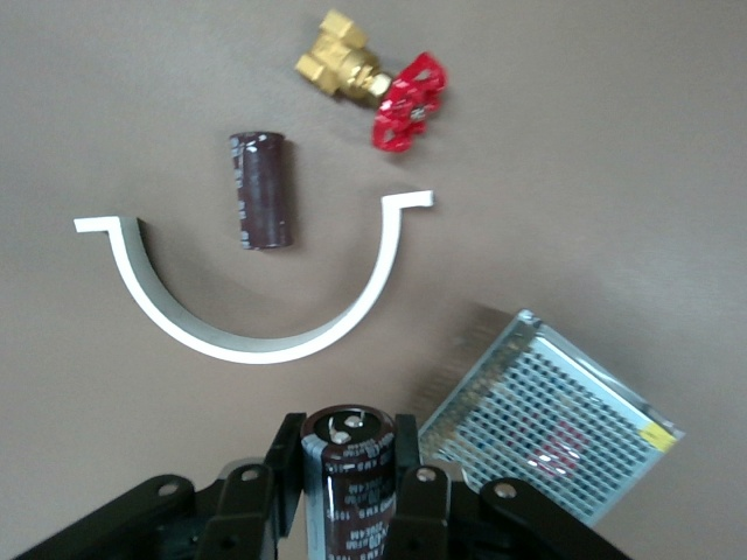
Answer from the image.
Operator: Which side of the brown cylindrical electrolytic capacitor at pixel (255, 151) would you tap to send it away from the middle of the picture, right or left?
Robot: right
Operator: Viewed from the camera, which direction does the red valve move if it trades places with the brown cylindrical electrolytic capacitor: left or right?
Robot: left
